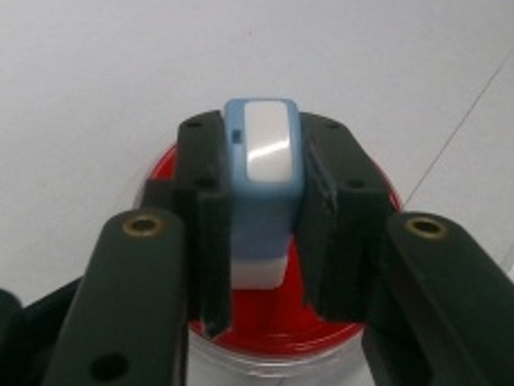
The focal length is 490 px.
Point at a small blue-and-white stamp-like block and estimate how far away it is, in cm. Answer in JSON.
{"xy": [261, 120], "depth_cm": 10.5}
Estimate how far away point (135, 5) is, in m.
0.20
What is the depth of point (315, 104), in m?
0.18
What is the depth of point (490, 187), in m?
0.16
